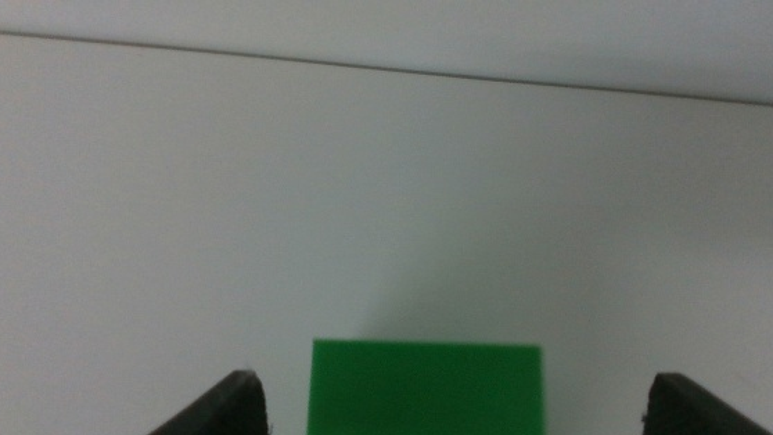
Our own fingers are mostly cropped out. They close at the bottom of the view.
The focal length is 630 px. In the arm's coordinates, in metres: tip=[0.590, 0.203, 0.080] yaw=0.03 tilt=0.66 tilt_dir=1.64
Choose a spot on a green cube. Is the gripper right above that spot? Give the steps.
Green cube: at (427, 419)
Going straight down, the gripper lands at: (451, 422)
Error right in the image ≈ -0.006 m
Error up in the image ≈ 0.000 m
Image right, in the arm's axes = (cos(yaw), sin(yaw)) = (cos(0.03), sin(0.03)) = (1.000, 0.030)
Image up, in the arm's axes = (-sin(yaw), cos(yaw)) = (-0.030, 1.000)
Move = error right · image right + error up · image up = -0.006 · (1.000, 0.030) + 0.000 · (-0.030, 1.000) = (-0.006, 0.000) m
Target = tip + move = (0.590, 0.203) + (-0.006, 0.000) = (0.584, 0.203) m
Distance to move = √((-0.006)² + 0.000²) = 0.006 m
Lined up (within 0.02 m)? 0.006 < 0.02, so yes
